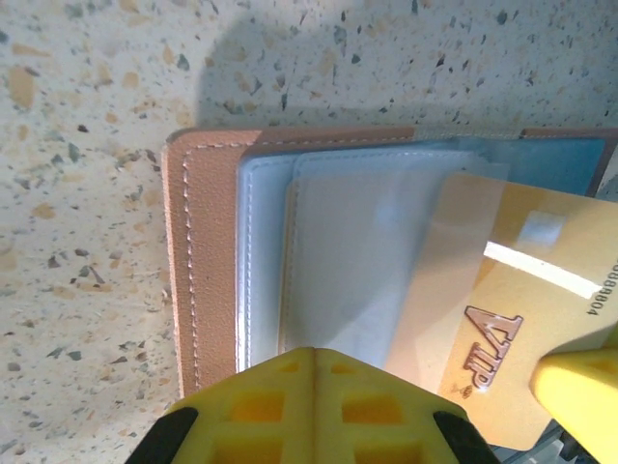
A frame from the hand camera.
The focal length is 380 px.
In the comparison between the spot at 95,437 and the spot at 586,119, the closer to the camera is the spot at 95,437.
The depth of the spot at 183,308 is 7.8cm.
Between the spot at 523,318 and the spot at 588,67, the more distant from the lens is the spot at 588,67.
